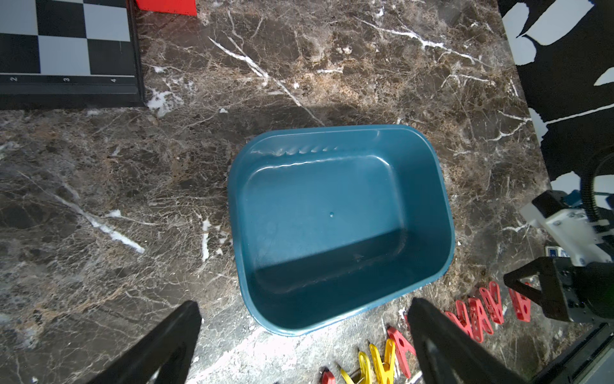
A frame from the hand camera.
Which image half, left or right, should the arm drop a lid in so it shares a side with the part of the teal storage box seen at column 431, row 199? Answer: Right
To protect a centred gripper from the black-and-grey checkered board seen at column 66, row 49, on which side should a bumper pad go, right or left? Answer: Left
